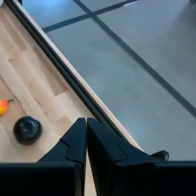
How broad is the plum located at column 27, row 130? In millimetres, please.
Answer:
54 mm.
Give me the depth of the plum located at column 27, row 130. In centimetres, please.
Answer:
34.0 cm.
